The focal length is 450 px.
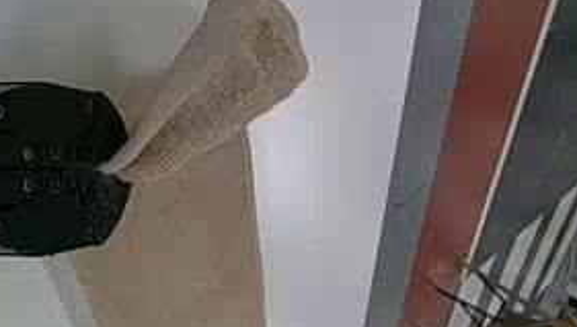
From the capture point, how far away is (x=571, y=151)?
166.10 inches

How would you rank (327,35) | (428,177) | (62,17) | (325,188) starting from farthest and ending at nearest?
(428,177) > (325,188) > (327,35) > (62,17)

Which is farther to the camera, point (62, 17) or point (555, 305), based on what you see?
point (555, 305)

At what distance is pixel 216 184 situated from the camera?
0.38 m

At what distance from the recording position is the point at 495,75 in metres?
2.50

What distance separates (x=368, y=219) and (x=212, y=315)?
0.782ft

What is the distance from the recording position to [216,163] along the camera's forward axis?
0.37 m

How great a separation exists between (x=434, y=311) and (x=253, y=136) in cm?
368.6

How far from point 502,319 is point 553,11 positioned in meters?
2.13

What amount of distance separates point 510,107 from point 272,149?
282.4cm

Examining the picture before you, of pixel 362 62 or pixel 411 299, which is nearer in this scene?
pixel 362 62

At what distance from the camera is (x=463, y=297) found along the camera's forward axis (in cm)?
398.7

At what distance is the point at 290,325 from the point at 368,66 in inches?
13.39

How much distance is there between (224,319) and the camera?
472mm

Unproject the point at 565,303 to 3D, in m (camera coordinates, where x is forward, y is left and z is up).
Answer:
(7.546, -4.710, -2.378)

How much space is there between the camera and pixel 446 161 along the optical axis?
2567 mm

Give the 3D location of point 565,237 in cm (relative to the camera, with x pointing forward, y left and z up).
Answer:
(579.8, -360.8, -96.5)

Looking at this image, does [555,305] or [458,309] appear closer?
[458,309]

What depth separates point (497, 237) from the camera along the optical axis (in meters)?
3.87

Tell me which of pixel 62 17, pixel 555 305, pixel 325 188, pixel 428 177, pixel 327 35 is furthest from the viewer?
pixel 555 305

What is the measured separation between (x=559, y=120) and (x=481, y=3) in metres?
2.01

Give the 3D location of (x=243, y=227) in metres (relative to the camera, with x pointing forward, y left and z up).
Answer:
(0.429, 0.044, -0.062)

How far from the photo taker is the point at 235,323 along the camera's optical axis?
487 millimetres
